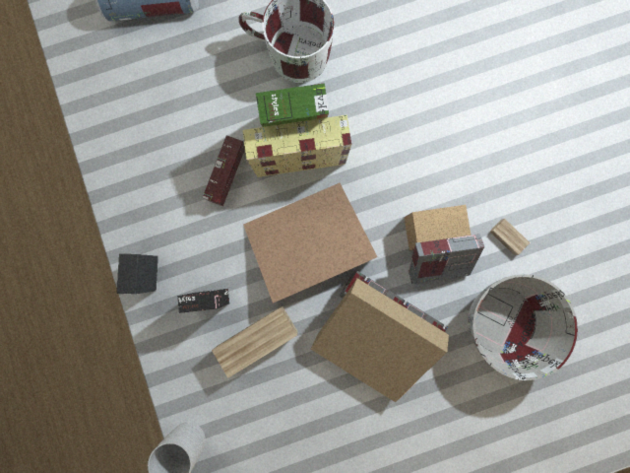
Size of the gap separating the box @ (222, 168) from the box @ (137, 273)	10.5 centimetres
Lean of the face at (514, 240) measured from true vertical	89°
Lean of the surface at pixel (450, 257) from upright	28°
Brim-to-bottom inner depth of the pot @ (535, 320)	6.6 centimetres
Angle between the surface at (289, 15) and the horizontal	87°
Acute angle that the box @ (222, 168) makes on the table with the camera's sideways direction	70°
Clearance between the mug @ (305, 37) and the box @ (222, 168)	11.4 centimetres
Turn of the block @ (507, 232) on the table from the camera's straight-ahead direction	49°
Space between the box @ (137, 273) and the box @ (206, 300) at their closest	5.4 centimetres
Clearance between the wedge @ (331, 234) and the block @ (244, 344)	1.0 centimetres
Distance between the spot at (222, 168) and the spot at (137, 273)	18.0 centimetres
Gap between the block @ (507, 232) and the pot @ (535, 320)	4.1 centimetres
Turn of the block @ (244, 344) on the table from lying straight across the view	31°
